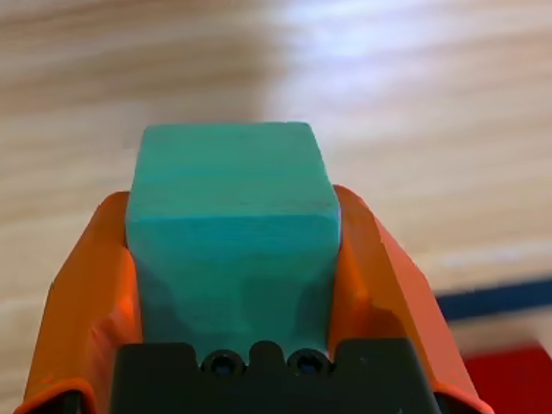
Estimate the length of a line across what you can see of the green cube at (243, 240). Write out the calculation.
Physical size ≈ 4.0 cm
Edge pixels: (129, 243), (340, 238)
Apparent size = √((340 - 129)² + (243 - 238)²) = 211 px
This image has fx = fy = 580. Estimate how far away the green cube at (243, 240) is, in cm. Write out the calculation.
Depth = focal length × physical size / apparent size = 580 × 4.0 / 211 = 11.0 cm
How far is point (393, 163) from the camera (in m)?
0.19
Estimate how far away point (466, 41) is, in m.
0.17
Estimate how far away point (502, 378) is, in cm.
23.0
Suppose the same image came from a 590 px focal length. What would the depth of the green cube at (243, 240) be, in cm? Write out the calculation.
Depth = focal length × physical size / apparent size = 590 × 4.0 / 211 = 11.2 cm
